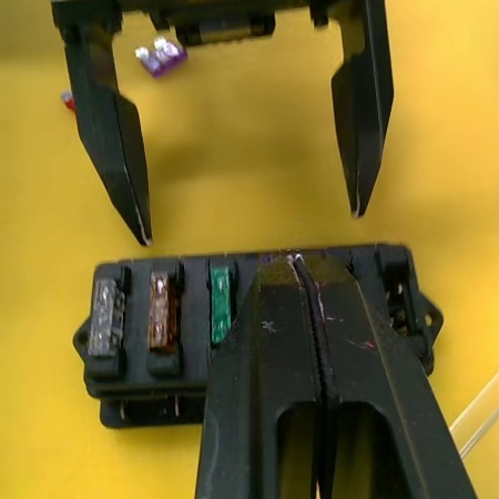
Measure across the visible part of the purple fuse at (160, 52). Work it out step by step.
Real span: about 1.5 cm
Endpoints: (153, 42), (171, 69)
Span in pixels = sqrt((171 - 153)^2 + (69 - 42)^2) = 32 px
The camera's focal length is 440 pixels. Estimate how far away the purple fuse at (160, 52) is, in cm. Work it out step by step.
Depth = focal length * real span / span in pixels = 440 * 1.5 / 32 = 20.6 cm
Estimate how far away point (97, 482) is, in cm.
12.6
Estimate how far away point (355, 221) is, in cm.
16.1
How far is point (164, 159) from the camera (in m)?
0.174
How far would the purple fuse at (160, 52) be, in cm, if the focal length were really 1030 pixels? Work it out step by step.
Depth = focal length * real span / span in pixels = 1030 * 1.5 / 32 = 48.3 cm
